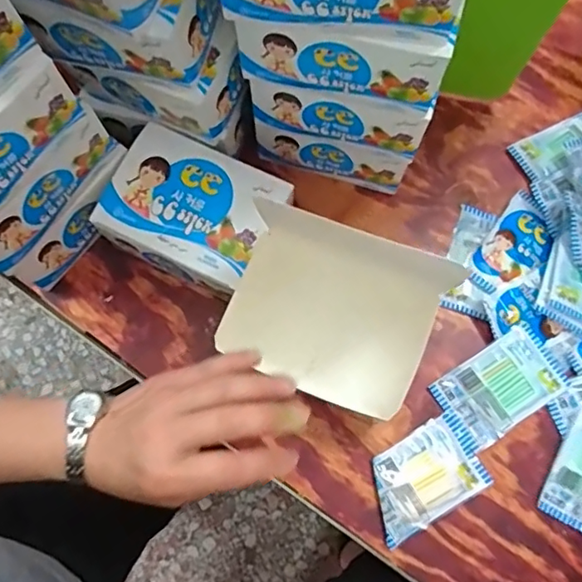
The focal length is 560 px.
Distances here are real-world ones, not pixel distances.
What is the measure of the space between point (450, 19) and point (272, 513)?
916mm

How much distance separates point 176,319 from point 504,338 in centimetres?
28.9

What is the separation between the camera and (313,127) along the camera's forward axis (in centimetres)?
45.6

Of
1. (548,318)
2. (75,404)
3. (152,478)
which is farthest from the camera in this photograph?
(548,318)

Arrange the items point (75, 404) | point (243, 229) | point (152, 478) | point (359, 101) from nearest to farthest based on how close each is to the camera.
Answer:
point (152, 478)
point (75, 404)
point (359, 101)
point (243, 229)

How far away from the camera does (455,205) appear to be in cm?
53.8

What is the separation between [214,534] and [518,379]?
2.393 feet

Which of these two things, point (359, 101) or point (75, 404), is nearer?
point (75, 404)

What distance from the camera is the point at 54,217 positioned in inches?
17.53

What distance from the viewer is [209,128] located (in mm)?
450

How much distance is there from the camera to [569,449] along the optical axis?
47.3cm

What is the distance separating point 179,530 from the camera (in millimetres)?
1020

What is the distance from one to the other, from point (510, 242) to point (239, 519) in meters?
0.75

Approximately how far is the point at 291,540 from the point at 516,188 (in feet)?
2.49

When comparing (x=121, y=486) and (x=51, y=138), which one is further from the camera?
(x=51, y=138)

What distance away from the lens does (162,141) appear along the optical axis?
465 mm

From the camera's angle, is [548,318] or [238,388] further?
[548,318]

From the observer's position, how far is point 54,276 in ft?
1.64

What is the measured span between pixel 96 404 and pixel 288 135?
0.897ft

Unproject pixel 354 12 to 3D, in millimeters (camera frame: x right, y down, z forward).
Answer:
(37, -162, 319)

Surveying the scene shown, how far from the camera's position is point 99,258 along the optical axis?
1.726ft

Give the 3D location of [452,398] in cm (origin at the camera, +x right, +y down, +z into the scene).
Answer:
(13.9, 9.3, 49.0)

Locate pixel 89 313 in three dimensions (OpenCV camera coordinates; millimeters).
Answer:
(-186, 21, 510)
